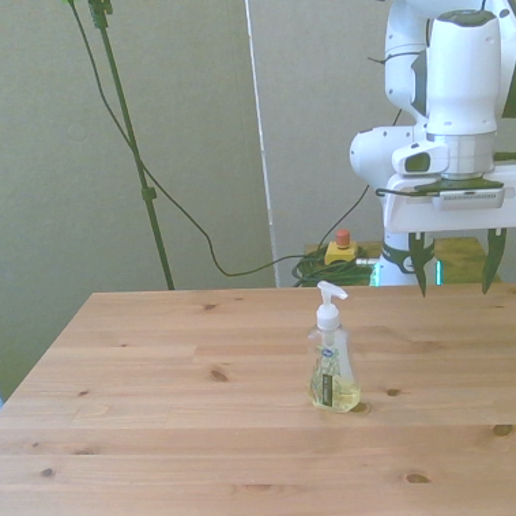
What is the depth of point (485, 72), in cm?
59.8
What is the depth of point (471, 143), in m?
0.629
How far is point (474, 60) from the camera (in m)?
0.591
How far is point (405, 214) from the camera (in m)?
0.696
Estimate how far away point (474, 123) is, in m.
0.622
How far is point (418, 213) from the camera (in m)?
0.694
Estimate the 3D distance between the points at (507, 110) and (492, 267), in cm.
20.6
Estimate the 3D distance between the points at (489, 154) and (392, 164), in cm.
11.6
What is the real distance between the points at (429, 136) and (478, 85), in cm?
7.9
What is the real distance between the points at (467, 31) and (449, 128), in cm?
10.0
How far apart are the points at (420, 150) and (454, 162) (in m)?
0.046
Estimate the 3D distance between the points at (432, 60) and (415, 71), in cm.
5.5
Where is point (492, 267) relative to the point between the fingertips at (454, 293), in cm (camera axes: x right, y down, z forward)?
4.5, -3.4, -3.1
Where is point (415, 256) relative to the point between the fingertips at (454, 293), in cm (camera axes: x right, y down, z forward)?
-6.0, -4.8, -3.3
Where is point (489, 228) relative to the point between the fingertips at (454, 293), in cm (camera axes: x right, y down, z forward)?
3.5, -8.4, -5.2
